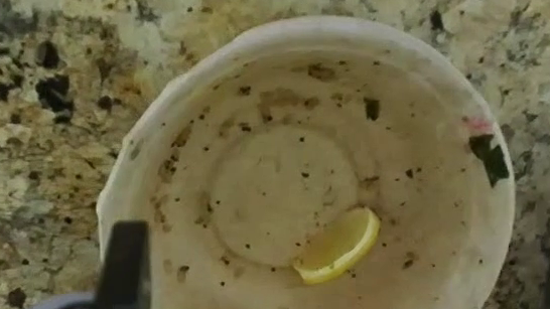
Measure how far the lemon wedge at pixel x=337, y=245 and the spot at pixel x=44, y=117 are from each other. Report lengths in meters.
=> In the real scene, the lemon wedge at pixel x=337, y=245 and the spot at pixel x=44, y=117 are separated by 0.171 metres, point to point.
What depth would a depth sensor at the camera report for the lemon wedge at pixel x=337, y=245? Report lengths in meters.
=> From the viewpoint of this photo, the lemon wedge at pixel x=337, y=245 is 0.409 metres away.
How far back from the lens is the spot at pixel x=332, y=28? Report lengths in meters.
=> Relative to the camera, the spot at pixel x=332, y=28 sits at a depth of 0.330 metres.
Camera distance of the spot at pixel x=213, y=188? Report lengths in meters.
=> The spot at pixel x=213, y=188 lies at roughly 0.396 metres from the camera.
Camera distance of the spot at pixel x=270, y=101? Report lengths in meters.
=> Seen from the camera, the spot at pixel x=270, y=101 lies at a depth of 0.391 metres.
